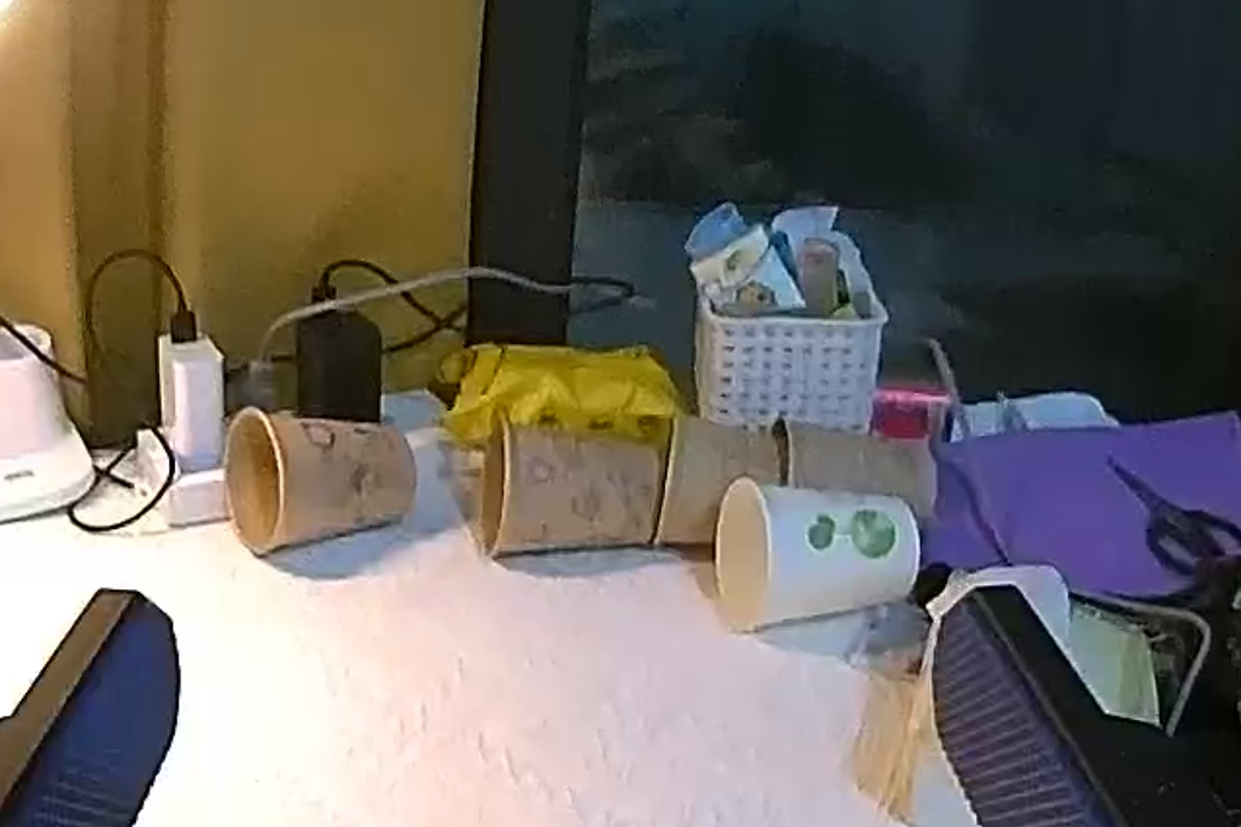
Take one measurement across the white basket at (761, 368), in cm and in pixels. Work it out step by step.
Actual size: about 10.4 cm
Edge pixels: (698, 329), (884, 338)
Size in pixels = sqrt((884 - 698)^2 + (338 - 329)^2) = 186 px
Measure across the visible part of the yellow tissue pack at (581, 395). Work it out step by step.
Actual size: about 12.7 cm
Edge pixels: (456, 395), (677, 395)
Size in pixels = 677 - 456 = 221 px
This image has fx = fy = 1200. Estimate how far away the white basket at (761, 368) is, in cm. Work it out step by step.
Distance from the camera = focal length * actual size / size in pixels = 1200 * 10.4 / 186 = 67.1 cm
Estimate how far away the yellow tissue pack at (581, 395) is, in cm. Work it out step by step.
Distance from the camera = focal length * actual size / size in pixels = 1200 * 12.7 / 221 = 69.0 cm
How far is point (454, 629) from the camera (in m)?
0.54
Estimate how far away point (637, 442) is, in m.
0.62
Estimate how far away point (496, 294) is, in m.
0.74
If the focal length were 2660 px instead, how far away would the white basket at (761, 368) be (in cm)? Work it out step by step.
Distance from the camera = focal length * actual size / size in pixels = 2660 * 10.4 / 186 = 148.7 cm
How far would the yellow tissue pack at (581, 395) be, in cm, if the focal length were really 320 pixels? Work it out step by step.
Distance from the camera = focal length * actual size / size in pixels = 320 * 12.7 / 221 = 18.4 cm
